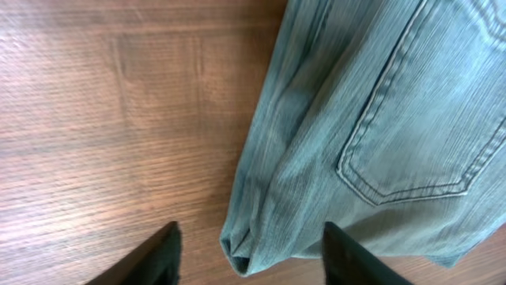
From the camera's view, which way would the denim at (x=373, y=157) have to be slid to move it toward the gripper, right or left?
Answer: Left.
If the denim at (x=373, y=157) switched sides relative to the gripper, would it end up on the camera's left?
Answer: Yes.
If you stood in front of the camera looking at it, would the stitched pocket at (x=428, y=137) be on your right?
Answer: No.
